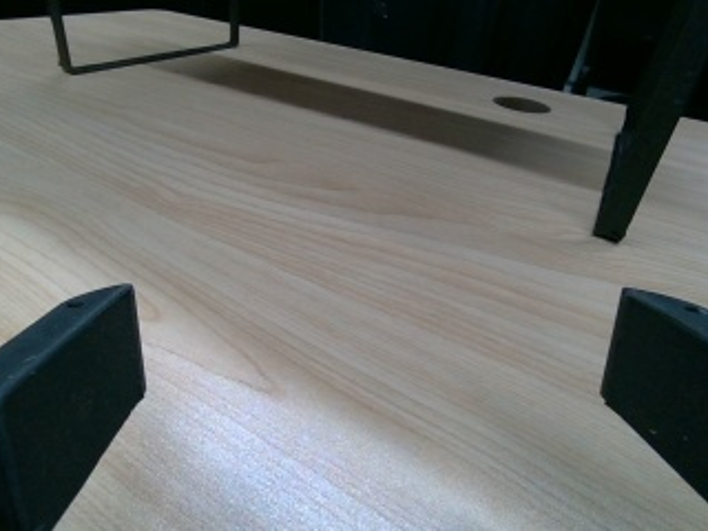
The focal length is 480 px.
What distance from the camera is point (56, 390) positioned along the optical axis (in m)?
0.06

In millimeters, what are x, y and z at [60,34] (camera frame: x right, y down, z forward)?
(-320, -252, 504)

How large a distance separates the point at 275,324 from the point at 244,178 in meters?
0.16

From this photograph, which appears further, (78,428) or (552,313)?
(552,313)

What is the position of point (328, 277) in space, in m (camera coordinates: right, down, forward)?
(-0.014, 0.006, 0.255)

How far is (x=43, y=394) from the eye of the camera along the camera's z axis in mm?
59

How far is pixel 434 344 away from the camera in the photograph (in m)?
0.22

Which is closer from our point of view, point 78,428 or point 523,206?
point 78,428

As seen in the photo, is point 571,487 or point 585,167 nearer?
point 571,487

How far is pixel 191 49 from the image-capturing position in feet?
2.12

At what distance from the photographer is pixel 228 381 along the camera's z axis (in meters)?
0.19

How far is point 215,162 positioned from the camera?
1.179 feet

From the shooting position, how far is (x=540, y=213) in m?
0.35

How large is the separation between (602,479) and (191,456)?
0.472ft

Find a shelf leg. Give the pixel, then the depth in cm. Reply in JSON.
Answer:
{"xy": [649, 122], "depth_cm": 28.8}

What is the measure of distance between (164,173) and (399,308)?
20.4 centimetres

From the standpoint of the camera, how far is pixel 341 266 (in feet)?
0.87

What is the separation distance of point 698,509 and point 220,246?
0.23 metres
